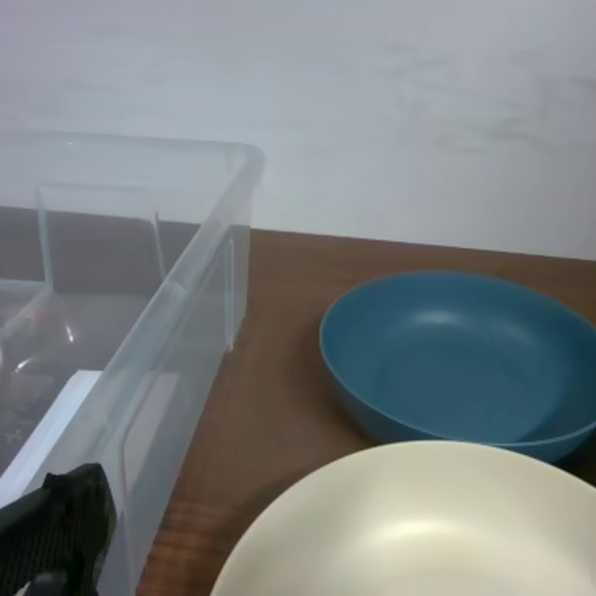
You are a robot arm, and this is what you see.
Operator: Which side would I find the blue bowl at [466, 361] on relative to my fingers, left or right?
Robot: That's right.
Operator: Please say if the white plate at [432, 519] is on the left or right of the tool.
Robot: Right, no doubt.
Operator: How much does the wrist need to advance for the fingertips to be even with the white plate at [432, 519] in cm?
Robot: Close to 13.6cm.
Operator: Would a 64cm advance of the TCP along its approach vector fall short of the blue bowl at [466, 361]?
Robot: Nope
